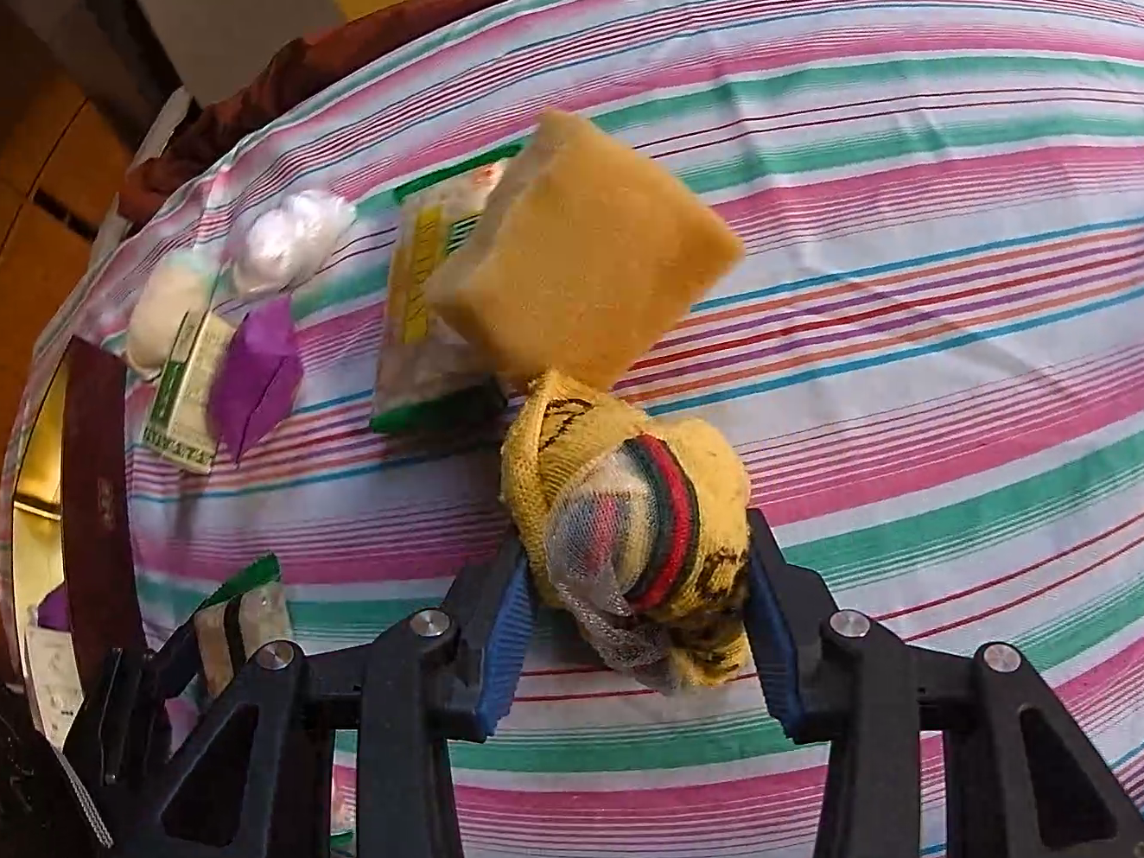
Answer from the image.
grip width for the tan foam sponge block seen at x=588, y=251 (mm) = 58
